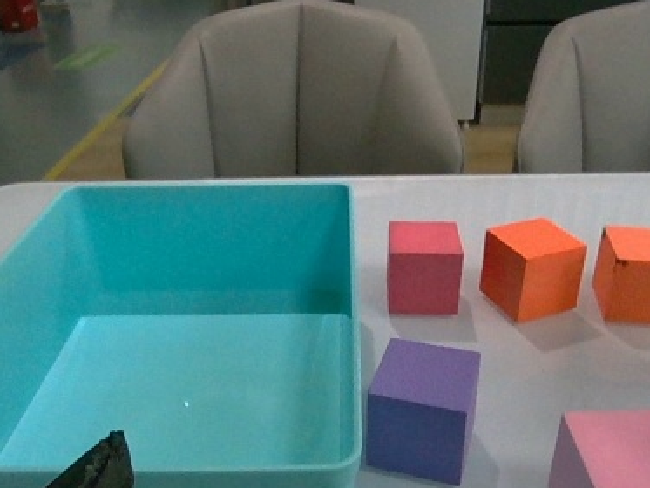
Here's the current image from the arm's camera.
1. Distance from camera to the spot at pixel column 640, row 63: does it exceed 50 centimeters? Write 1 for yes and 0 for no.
1
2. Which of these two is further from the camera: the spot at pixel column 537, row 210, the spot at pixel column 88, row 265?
the spot at pixel column 537, row 210
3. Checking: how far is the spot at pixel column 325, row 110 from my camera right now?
around 103.7 centimeters
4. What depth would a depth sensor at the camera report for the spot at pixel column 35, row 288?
around 49.9 centimeters
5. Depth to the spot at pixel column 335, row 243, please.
around 58.1 centimeters
